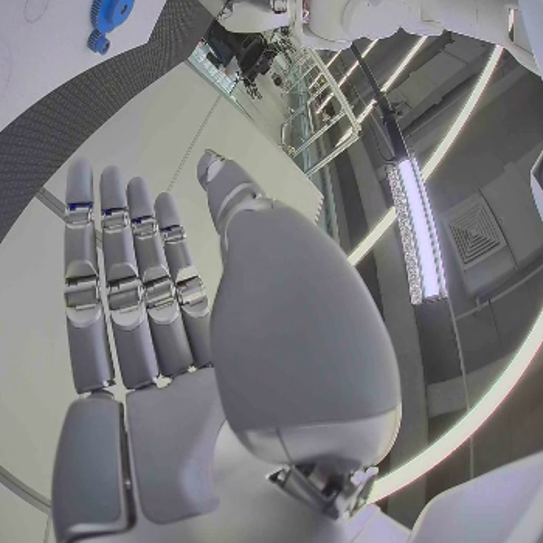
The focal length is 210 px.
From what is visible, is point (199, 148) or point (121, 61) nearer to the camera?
point (121, 61)

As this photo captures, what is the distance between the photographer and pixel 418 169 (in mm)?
550

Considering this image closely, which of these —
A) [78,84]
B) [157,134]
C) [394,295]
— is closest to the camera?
[78,84]

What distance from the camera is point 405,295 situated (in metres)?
1.998

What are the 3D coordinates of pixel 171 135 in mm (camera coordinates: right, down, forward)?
(-490, -543, 866)

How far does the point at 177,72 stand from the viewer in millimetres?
809

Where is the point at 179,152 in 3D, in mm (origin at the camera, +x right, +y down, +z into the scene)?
(-456, -477, 904)

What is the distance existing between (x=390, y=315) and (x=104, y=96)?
8.276 ft

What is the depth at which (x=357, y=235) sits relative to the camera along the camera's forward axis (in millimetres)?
2584

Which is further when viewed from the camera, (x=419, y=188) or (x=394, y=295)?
(x=394, y=295)

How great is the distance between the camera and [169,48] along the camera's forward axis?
0.314m

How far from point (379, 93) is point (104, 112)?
80.9 centimetres

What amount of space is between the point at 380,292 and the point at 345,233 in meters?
0.789

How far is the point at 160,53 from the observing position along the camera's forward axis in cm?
29.0

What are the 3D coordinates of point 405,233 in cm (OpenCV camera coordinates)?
(42.3, -8.3, 58.7)

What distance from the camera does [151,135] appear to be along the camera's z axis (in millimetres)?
800

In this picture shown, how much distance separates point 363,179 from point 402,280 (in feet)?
4.042

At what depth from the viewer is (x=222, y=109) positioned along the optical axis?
3.242 ft

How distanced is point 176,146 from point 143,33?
793mm

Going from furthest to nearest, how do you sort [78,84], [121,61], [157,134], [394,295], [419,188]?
[394,295]
[157,134]
[419,188]
[121,61]
[78,84]

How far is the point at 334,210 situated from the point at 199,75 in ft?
6.961

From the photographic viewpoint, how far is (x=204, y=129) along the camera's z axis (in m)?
0.953
